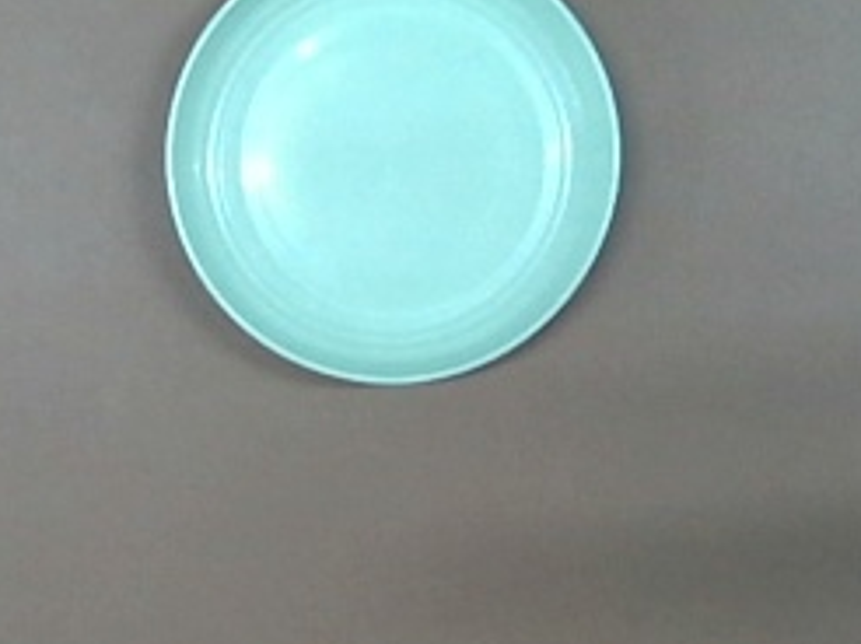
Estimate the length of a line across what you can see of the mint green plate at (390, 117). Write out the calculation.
Actual size ≈ 20.0 cm
Opposite edges: (166, 157), (617, 157)
Size in the image = 617 − 166 = 451 px
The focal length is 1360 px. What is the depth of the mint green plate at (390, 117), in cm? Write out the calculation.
Distance = focal length × actual size / size in the image = 1360 × 20.0 / 451 = 60.3 cm
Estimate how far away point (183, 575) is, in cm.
64.2
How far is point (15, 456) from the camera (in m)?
0.640
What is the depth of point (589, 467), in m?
0.633
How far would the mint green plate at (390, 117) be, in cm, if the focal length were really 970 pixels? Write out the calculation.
Distance = focal length × actual size / size in the image = 970 × 20.0 / 451 = 43.0 cm
